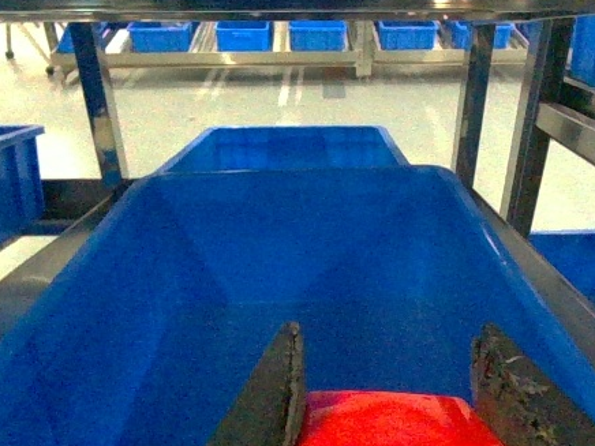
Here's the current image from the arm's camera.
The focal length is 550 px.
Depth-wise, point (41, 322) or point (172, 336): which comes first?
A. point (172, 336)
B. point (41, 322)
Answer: B. point (41, 322)
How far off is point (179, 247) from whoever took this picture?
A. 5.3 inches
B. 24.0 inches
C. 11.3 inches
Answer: B. 24.0 inches
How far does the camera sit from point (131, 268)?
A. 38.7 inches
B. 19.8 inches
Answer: B. 19.8 inches
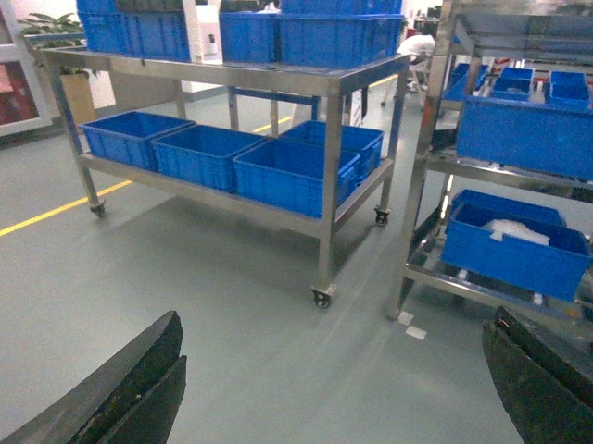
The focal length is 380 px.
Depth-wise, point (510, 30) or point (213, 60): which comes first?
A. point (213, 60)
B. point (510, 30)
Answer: B. point (510, 30)
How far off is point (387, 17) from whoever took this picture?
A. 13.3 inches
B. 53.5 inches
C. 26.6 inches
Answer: B. 53.5 inches
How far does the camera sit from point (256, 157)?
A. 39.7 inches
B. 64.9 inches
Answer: B. 64.9 inches
